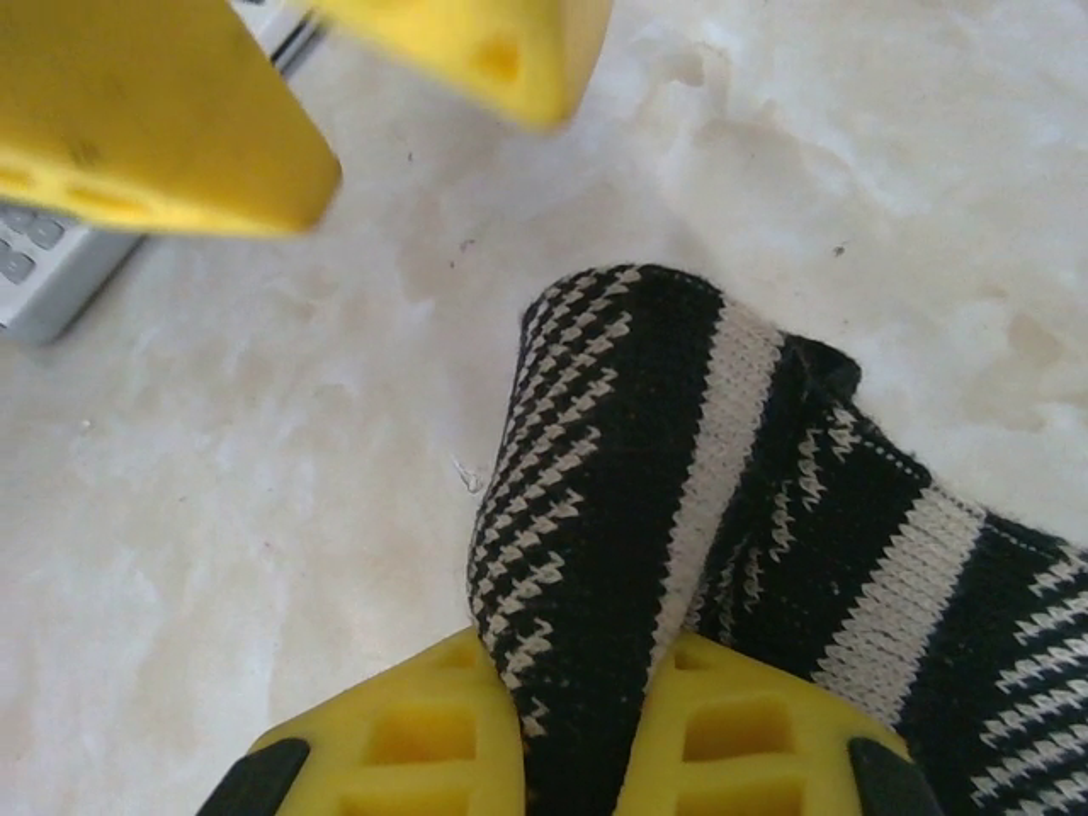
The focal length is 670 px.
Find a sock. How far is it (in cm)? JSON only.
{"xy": [692, 476], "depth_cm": 7.8}
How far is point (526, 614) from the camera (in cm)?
7.4
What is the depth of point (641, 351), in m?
0.08
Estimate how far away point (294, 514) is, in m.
0.14
